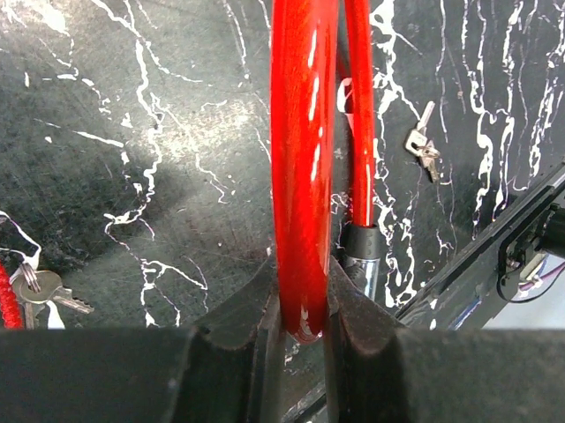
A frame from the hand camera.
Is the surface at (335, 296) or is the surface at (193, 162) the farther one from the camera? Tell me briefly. The farther one is the surface at (193, 162).
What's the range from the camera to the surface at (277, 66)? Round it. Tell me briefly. The depth is 8 cm.
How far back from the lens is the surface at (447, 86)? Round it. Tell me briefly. Roughly 28 cm.
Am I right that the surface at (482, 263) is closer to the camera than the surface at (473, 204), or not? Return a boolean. false
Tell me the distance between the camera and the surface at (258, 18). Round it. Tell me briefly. I'd say 19 cm.
